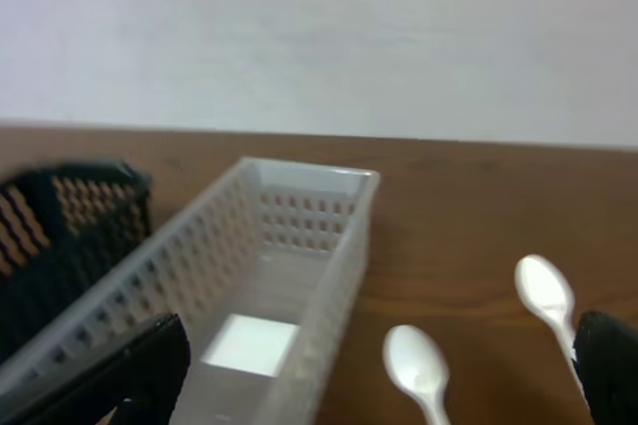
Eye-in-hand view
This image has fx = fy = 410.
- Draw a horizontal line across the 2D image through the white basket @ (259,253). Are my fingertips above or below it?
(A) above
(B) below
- (B) below
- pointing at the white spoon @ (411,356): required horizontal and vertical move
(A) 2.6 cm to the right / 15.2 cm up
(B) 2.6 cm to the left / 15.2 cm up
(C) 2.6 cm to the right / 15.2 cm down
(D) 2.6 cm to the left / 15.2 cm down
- (C) 2.6 cm to the right / 15.2 cm down
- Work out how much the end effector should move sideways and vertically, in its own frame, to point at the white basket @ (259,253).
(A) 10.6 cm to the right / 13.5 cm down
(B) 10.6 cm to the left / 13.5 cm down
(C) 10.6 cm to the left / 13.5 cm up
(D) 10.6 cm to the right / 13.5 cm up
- (B) 10.6 cm to the left / 13.5 cm down
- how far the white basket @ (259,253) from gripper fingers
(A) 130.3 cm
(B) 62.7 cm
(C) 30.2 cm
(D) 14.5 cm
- (C) 30.2 cm
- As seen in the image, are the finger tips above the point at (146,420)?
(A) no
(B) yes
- (B) yes
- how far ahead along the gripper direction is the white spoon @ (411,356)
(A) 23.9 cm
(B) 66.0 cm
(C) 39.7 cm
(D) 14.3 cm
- (D) 14.3 cm
